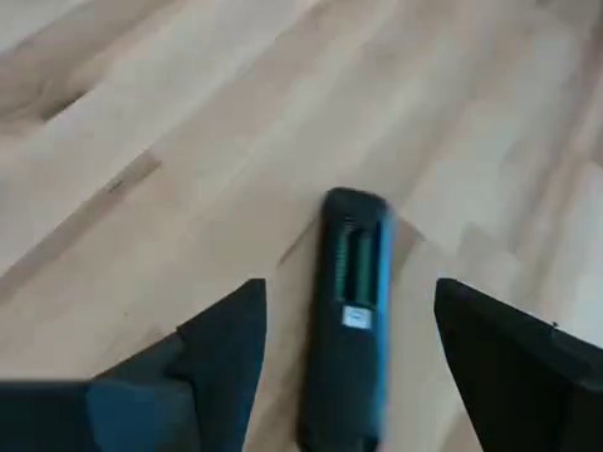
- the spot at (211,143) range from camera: 23.4 centimetres
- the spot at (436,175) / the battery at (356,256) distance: 10.2 centimetres
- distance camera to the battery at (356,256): 21.4 centimetres
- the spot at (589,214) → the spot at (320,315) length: 24.1 centimetres
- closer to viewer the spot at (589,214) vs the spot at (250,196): the spot at (250,196)
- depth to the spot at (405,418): 20.8 centimetres
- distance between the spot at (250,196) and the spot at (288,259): 4.1 centimetres
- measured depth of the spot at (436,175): 27.5 centimetres
